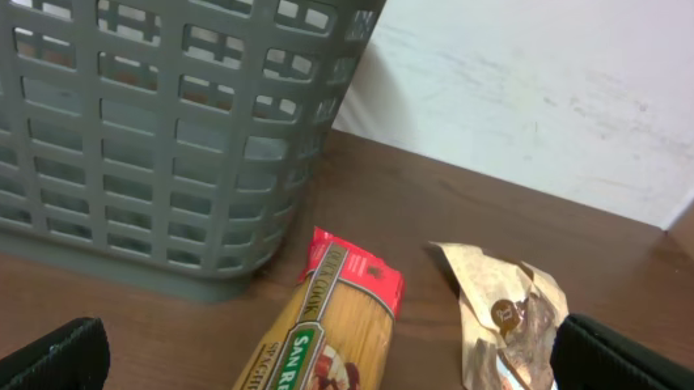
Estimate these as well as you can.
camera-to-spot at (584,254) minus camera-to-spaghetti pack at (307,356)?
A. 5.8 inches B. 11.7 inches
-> B
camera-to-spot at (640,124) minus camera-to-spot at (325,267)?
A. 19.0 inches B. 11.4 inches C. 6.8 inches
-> B
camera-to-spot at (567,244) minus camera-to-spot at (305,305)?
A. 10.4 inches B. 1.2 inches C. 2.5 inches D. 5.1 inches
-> A
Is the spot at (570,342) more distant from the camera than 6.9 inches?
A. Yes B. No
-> B
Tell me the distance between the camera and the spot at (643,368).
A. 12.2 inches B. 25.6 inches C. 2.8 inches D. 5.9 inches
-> C
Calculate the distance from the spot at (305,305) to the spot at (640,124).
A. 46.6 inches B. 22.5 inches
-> B
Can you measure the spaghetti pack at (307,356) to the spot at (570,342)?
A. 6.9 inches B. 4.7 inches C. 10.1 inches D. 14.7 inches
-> A
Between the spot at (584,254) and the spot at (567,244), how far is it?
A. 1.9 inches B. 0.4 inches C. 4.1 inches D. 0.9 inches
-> D
